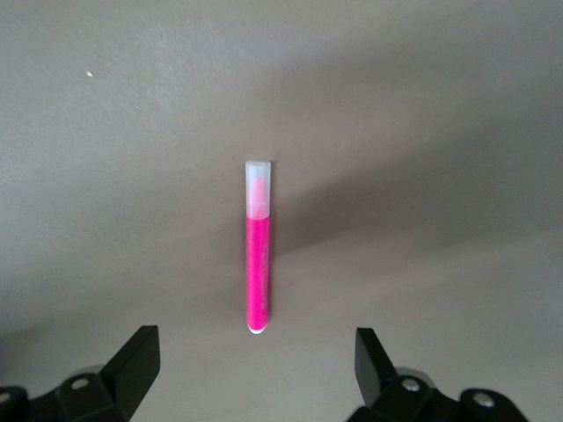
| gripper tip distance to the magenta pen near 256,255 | 8 centimetres |
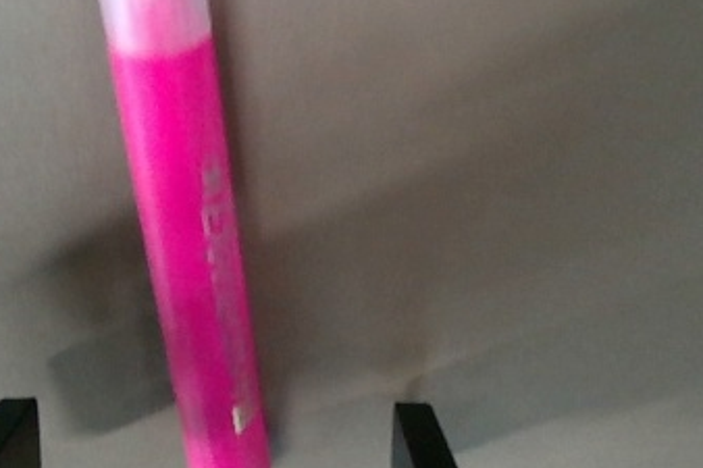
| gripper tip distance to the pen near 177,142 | 7 centimetres |
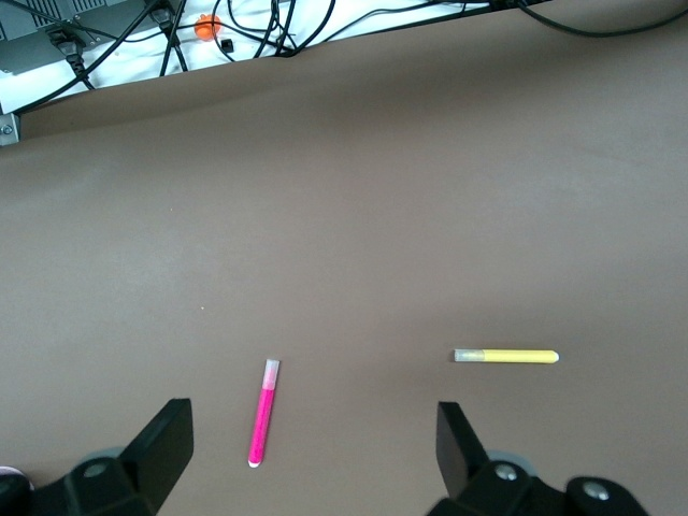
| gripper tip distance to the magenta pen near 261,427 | 40 centimetres |
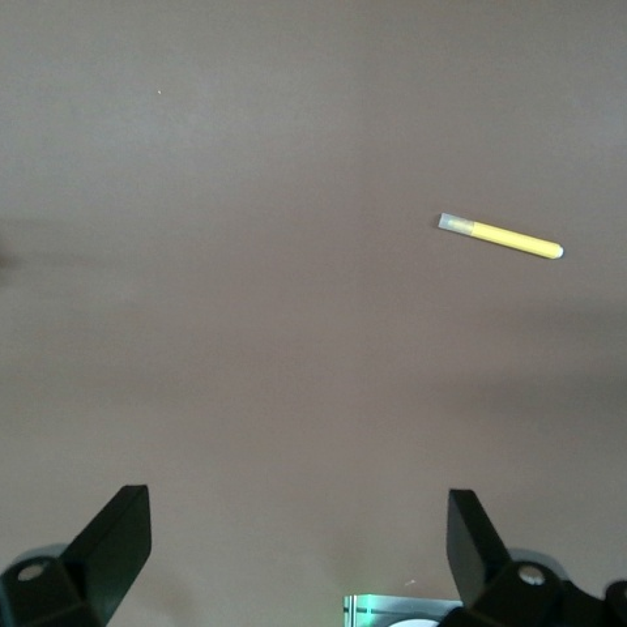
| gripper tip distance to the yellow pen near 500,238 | 44 centimetres |
